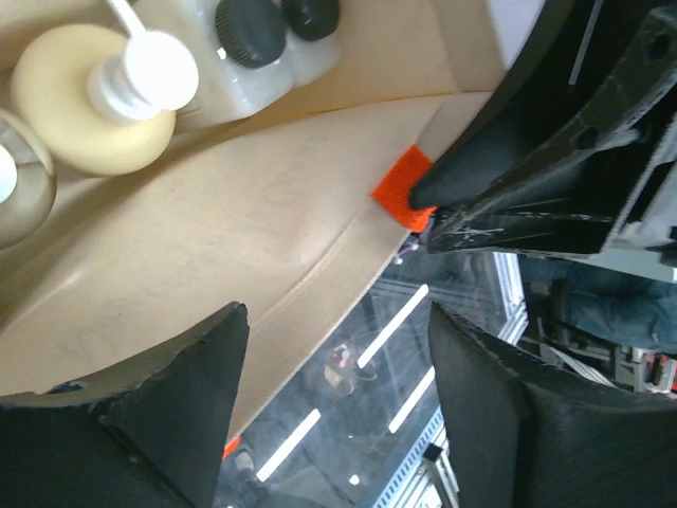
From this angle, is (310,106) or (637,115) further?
(310,106)

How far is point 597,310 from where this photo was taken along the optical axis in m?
1.655

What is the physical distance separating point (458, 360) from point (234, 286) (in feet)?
0.465

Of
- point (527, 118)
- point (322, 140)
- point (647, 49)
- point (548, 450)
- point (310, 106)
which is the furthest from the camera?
point (310, 106)

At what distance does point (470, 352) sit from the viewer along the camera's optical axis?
0.099 metres

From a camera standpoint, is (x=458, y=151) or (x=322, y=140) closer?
(x=458, y=151)

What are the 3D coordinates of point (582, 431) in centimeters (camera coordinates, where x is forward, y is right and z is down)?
(5.4, 3.2, 2.3)

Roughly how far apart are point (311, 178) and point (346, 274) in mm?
64

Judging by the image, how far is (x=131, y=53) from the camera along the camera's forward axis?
0.158m

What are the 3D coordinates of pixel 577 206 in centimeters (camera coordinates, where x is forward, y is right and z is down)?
(18.3, 10.6, -2.3)

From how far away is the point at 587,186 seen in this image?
18.0 cm

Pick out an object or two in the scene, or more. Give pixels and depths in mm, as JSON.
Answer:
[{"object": "cream bottle", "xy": [95, 89], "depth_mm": 190}]

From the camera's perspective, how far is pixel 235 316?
128 millimetres

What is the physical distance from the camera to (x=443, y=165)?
20.6 cm

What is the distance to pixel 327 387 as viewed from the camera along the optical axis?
530 millimetres

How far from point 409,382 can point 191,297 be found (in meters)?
0.516

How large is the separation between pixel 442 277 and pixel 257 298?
0.529m

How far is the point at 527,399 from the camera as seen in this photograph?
0.231 ft
